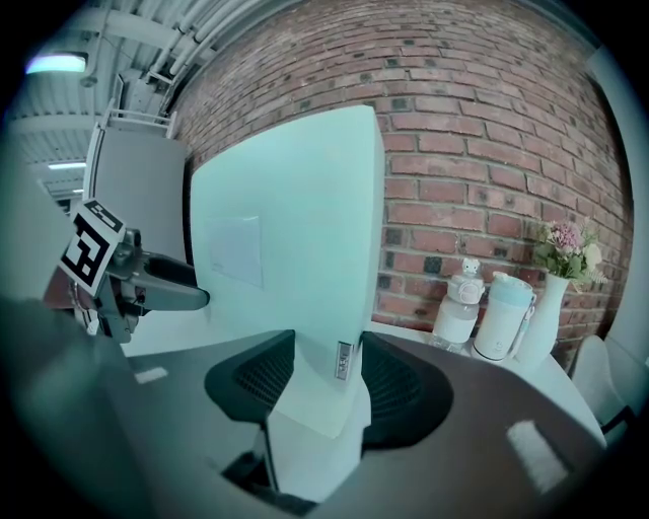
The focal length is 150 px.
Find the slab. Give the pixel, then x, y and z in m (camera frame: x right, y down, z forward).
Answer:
(295, 253), at (-0.019, -0.002, 0.094)

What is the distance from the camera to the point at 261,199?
3.83 inches

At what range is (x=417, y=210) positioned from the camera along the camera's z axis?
311 millimetres

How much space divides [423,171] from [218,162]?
380mm

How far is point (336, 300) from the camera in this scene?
8.7 centimetres

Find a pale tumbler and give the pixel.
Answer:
[505,316]

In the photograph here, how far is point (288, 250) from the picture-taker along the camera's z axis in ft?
0.312

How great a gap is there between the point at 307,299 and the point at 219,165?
139 millimetres

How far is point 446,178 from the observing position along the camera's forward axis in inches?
10.58

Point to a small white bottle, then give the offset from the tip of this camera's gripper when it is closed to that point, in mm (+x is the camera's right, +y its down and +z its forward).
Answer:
[461, 303], offset (245, 30, 104)

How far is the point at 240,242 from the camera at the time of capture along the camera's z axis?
10.9 centimetres

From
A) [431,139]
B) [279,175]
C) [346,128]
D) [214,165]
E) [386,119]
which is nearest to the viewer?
[346,128]

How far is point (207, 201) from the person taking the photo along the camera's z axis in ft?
0.395

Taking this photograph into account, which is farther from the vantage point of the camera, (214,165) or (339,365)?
(214,165)

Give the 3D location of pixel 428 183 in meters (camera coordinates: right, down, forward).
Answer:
(0.230, -0.163, 0.289)

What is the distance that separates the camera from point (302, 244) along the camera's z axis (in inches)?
3.57

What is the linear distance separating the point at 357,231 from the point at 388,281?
330 millimetres

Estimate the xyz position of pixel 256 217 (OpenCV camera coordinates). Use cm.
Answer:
(-4.9, -2.7, 10.0)

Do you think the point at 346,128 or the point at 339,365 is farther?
the point at 339,365

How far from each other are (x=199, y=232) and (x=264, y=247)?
0.318ft
